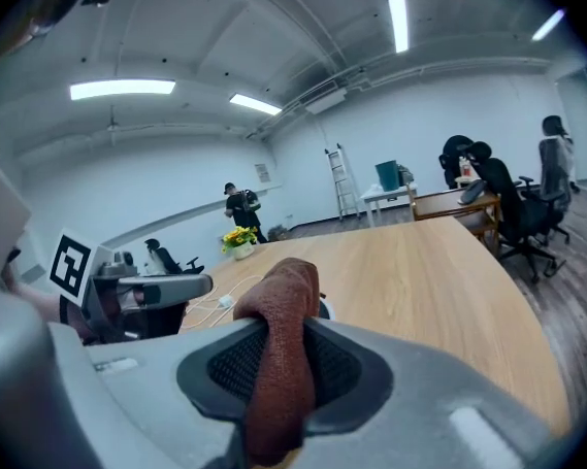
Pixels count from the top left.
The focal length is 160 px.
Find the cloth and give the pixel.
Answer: <282, 365>
